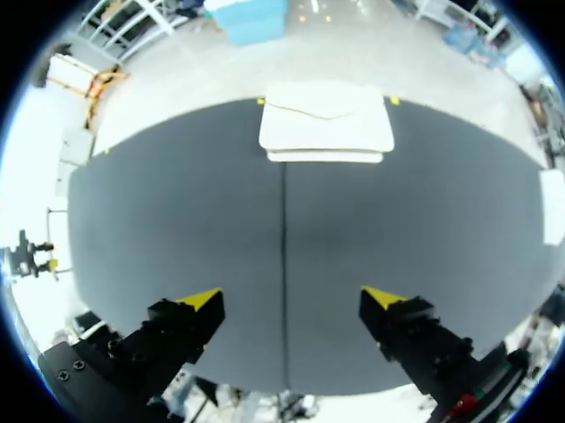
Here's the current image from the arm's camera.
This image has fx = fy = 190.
**Question:** How far away does the white bag located at column 326, row 123 sit from the point where this was shot? Report lengths in centimeters. Format: JSON
**Answer:** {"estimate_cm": 25.0}

**Question:** How much is the distance from the white bag located at column 326, row 123 to the spot at pixel column 340, row 291? Report lengths in centimeters. Format: JSON
**Answer:** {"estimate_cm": 27.4}

**Question:** Give me the range from the camera to the spot at pixel column 225, row 128. Report lengths in centimeters. Format: JSON
**Answer:** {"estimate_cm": 34.1}

**Question:** In the actual world, the spot at pixel column 207, row 109 is how far from the spot at pixel column 330, row 219? Report lengths in centimeters. Format: JSON
**Answer:** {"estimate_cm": 34.4}

**Question:** What is the depth value of the spot at pixel column 207, row 109? Report lengths in centimeters. Format: JSON
**Answer:** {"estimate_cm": 35.1}

